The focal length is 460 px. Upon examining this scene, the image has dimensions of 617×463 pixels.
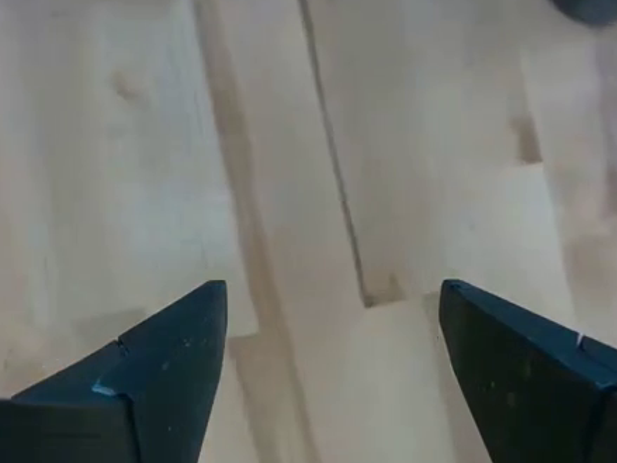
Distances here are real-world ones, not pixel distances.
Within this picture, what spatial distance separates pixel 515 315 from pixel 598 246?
0.442ft

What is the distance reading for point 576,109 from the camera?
19.4 centimetres

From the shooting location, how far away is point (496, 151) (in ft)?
0.628

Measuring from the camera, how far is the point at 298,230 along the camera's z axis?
0.185 metres

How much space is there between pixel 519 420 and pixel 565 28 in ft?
0.591

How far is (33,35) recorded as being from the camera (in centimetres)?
18.0

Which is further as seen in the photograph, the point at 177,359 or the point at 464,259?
the point at 464,259

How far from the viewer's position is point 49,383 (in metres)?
0.060

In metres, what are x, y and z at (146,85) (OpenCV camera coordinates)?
(-0.065, -0.059, 0.183)

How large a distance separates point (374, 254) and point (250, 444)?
91 millimetres

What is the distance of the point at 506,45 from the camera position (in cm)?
19.3

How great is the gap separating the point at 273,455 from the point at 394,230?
102 millimetres

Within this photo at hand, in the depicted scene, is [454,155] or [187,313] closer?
[187,313]

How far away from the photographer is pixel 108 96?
0.597 feet

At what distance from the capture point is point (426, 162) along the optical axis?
18.9 centimetres

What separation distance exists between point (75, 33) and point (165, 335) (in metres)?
0.160

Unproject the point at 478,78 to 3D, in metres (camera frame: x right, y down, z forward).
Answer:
(0.071, -0.064, 0.192)

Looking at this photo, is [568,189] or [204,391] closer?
[204,391]

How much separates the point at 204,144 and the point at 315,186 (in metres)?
0.048

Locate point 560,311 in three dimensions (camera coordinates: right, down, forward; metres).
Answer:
(0.105, 0.033, 0.192)

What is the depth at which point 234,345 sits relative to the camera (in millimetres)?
182
